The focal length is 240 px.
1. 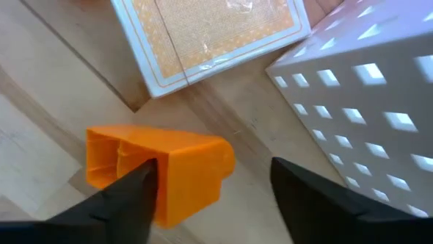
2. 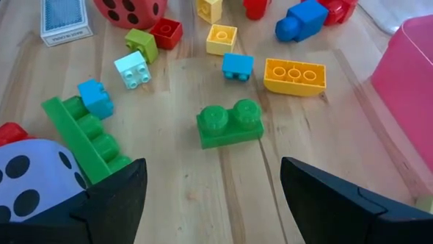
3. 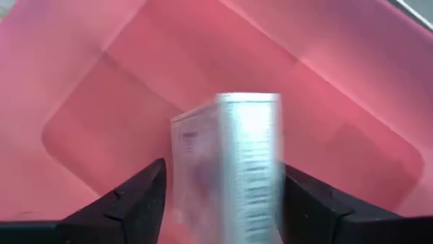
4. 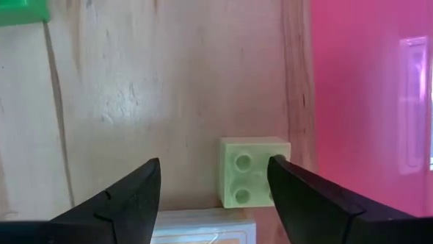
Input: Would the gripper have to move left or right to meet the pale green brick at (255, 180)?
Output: right
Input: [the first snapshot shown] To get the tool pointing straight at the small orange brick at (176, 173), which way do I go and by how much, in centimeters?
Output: 1.8 cm left, 0.8 cm up
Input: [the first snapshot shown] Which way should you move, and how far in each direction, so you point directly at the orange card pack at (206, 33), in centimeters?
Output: 0.6 cm left, 6.0 cm up
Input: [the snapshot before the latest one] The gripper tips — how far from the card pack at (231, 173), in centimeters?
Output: ~2.8 cm
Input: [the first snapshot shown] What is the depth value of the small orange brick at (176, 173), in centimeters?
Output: ~9.3 cm
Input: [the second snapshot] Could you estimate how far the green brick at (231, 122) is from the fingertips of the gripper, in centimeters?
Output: ~12.7 cm
